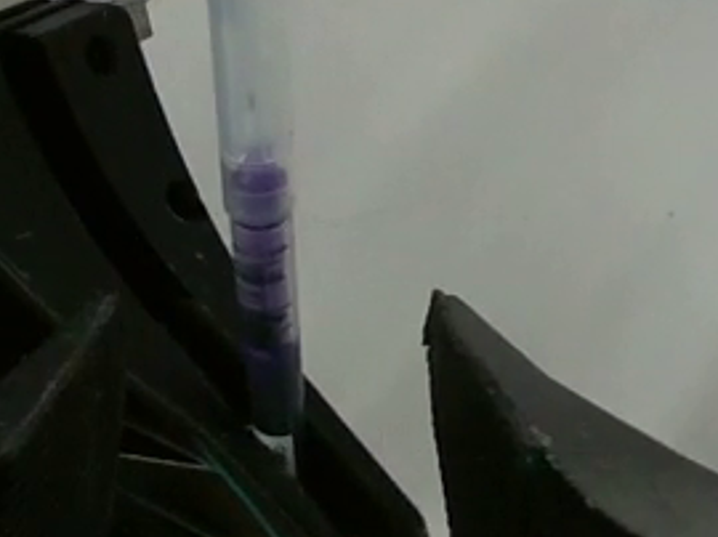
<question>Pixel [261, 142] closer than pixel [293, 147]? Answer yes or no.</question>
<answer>Yes</answer>
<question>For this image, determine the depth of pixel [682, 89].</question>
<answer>43.8 cm</answer>
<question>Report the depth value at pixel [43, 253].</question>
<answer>18.0 cm</answer>
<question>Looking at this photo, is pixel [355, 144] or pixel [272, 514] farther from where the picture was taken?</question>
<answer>Pixel [355, 144]</answer>
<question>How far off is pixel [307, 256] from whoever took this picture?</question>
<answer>50.5 cm</answer>
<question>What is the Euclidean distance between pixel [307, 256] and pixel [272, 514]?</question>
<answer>32.9 cm</answer>
